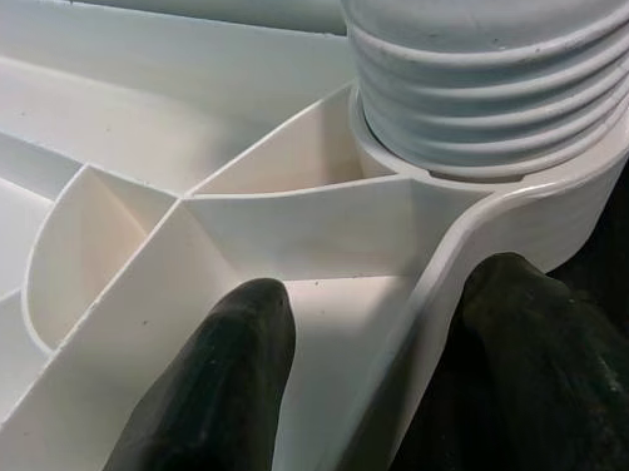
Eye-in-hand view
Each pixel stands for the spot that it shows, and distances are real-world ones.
How distant is the spot at pixel (466, 154) from the spot at pixel (439, 123)?
=> About 0.8 centimetres.
How far does the camera sit from the spot at pixel (421, 385)?
=> About 9.8 centimetres.
Looking at this photo, what's the depth of the spot at pixel (254, 229)?
=> About 13.0 centimetres.
Could you estimate how far the spot at pixel (549, 439) is from the camera?
=> About 6.1 centimetres.
Camera-to-spot at pixel (439, 123) range?
=> About 8.6 centimetres.
I want to know how far the spot at pixel (466, 385) is from the camera.
=> About 9.9 centimetres.
